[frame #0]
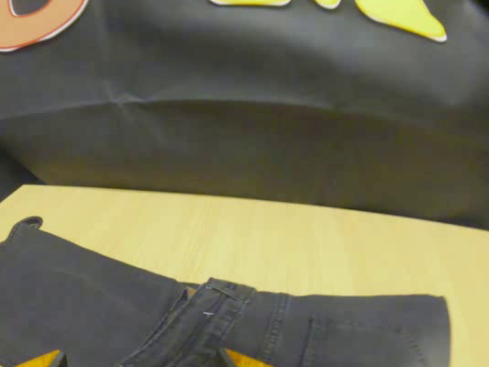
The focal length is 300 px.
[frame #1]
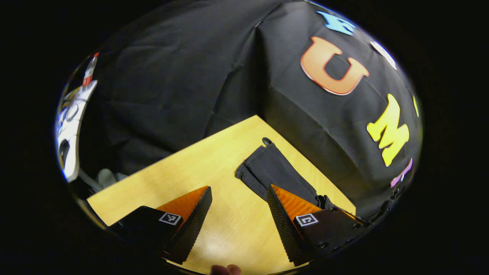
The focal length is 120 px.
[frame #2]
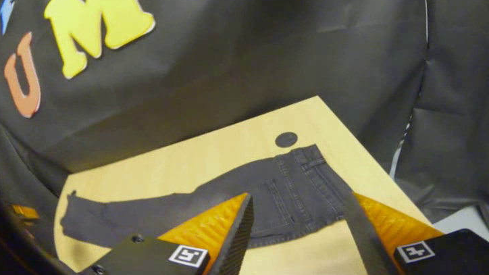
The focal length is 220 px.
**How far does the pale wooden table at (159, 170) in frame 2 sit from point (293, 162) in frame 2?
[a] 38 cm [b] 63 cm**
[a] 38 cm

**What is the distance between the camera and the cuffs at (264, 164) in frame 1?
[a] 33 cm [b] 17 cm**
[a] 33 cm

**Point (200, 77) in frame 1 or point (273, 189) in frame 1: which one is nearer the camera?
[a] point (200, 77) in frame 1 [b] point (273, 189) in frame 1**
[b] point (273, 189) in frame 1

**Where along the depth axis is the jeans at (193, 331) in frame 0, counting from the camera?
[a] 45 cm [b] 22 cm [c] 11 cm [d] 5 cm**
[b] 22 cm

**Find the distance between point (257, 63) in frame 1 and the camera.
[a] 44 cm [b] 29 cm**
[a] 44 cm

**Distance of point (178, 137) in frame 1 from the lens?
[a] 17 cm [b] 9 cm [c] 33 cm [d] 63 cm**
[d] 63 cm

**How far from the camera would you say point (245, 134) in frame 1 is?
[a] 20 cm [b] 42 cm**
[b] 42 cm

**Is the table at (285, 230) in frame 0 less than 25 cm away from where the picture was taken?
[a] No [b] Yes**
[a] No

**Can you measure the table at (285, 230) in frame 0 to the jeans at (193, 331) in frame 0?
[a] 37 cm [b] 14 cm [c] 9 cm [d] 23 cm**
[d] 23 cm

